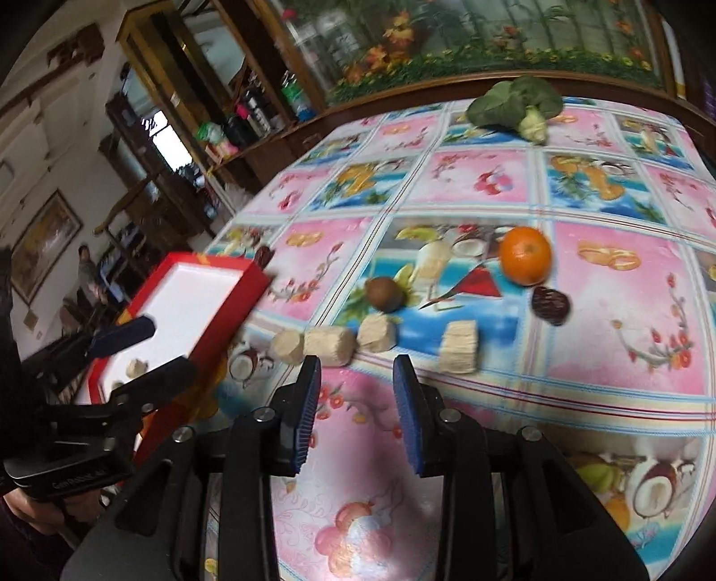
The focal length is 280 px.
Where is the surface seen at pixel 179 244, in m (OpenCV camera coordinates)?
(-0.794, -0.228, 1.051)

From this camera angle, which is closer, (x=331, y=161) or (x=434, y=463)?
(x=434, y=463)

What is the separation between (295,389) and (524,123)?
36.7 centimetres

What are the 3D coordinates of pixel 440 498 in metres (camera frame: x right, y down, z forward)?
(0.039, 0.094, 0.097)

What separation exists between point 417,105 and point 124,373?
1.35 meters

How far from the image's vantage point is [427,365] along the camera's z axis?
0.483 feet

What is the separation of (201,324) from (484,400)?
0.886ft

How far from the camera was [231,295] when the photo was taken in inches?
8.98

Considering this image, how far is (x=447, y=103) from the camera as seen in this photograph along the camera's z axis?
1.335ft

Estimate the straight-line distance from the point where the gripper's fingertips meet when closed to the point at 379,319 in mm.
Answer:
43

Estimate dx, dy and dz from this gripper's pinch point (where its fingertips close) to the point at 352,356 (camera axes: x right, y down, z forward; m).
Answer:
(-0.002, 0.003, 0.043)

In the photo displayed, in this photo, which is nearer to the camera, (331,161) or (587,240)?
(587,240)

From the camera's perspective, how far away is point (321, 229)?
296 mm

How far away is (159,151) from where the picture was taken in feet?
8.49

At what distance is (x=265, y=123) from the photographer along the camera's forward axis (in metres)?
1.51

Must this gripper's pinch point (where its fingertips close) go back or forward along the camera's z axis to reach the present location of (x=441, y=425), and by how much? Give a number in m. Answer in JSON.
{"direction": "back", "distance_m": 0.056}

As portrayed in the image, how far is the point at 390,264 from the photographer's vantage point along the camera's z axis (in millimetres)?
215

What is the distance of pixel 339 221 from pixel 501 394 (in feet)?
0.76

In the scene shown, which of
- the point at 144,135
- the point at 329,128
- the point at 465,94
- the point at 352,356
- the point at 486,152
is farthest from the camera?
the point at 144,135

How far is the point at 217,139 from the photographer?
1.54 meters

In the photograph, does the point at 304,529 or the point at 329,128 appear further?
the point at 329,128

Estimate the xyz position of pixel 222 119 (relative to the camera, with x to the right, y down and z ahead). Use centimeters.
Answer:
(-104.7, -138.9, 167.5)

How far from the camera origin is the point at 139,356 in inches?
10.89

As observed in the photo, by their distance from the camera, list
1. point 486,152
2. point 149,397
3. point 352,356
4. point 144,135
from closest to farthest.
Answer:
1. point 149,397
2. point 352,356
3. point 486,152
4. point 144,135

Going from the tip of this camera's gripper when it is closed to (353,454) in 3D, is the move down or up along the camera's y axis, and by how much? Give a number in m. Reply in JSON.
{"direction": "down", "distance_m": 0.048}

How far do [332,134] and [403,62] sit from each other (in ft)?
2.63

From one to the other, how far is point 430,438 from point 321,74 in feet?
5.30
